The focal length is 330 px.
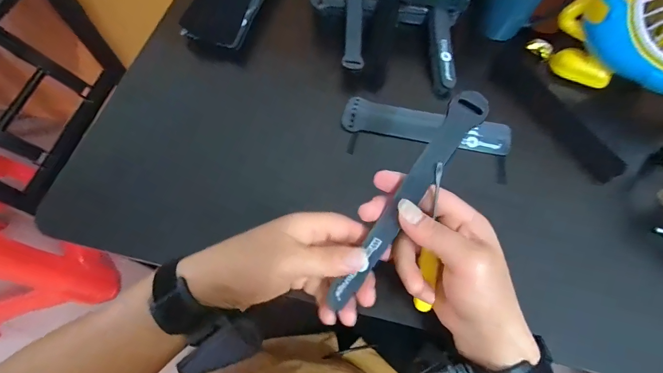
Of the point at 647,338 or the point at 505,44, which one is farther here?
the point at 505,44

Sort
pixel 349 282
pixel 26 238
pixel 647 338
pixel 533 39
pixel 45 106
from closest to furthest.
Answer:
pixel 349 282 < pixel 647 338 < pixel 533 39 < pixel 26 238 < pixel 45 106

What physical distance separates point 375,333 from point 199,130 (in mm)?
362

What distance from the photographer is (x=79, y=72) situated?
0.911m

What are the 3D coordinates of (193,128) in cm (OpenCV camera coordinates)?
(-19.3, -8.1, 46.6)

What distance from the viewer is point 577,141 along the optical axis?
42.4 centimetres

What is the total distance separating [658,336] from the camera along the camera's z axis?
382mm

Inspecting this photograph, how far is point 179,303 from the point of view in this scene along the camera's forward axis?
0.256m

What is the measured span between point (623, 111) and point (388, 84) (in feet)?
1.024

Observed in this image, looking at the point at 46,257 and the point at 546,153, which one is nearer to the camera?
the point at 546,153

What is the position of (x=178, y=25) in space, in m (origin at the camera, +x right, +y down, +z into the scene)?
(-0.202, -0.213, 0.441)

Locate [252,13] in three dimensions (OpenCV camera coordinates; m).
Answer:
(-0.111, -0.245, 0.473)

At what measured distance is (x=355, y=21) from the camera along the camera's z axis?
1.435ft

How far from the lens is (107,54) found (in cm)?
69.1

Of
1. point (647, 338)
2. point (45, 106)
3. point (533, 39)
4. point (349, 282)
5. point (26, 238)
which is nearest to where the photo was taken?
point (349, 282)

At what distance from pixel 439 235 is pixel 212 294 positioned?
0.179 m

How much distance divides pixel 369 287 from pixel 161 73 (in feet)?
1.197

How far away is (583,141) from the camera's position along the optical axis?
41.9 centimetres

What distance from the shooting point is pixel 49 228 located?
0.366 m

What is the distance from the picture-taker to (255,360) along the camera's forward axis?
314 millimetres

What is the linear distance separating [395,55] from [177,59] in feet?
0.988

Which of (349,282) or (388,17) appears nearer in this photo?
(349,282)

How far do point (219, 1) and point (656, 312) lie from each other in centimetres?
67.1
